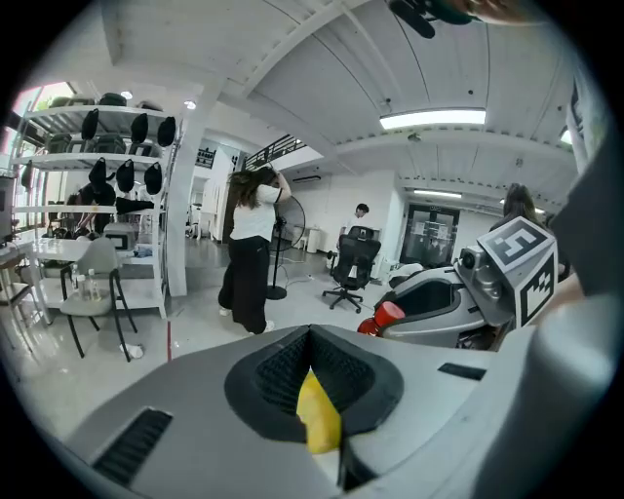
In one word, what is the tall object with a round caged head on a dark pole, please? Fan
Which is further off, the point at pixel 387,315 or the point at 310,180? the point at 310,180
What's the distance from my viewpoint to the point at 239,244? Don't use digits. one hundred ten centimetres
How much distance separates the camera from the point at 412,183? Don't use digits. three hundred forty-five centimetres
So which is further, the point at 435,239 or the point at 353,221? the point at 435,239
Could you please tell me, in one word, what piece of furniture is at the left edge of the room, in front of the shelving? Chair
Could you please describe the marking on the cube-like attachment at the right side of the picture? Black and white square markers
